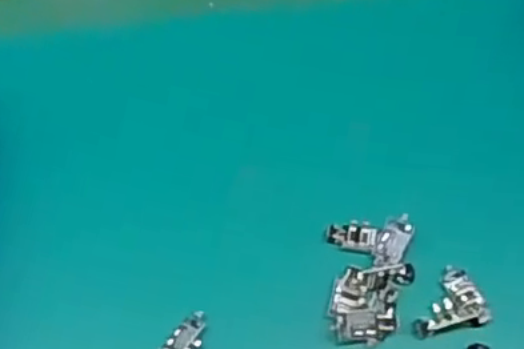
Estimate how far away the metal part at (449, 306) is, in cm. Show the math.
Endpoints: (415, 321), (490, 321)
True span ≈ 3.0 cm
Span in the image = 490 - 415 = 75 px
Focal length ≈ 810 px
Distance = focal length · true span / span in the image = 810 · 3.0 / 75 = 32.4 cm
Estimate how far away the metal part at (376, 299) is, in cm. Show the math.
Endpoints: (334, 281), (413, 281)
True span ≈ 3.2 cm
Span in the image = 413 - 334 = 79 px
Distance = focal length · true span / span in the image = 810 · 3.2 / 79 = 32.8 cm
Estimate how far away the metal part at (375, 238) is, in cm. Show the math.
Endpoints: (326, 241), (414, 231)
True span ≈ 3.7 cm
Span in the image = √((414 - 326)² + (241 - 231)²) = 89 px
Distance = focal length · true span / span in the image = 810 · 3.7 / 89 = 33.7 cm
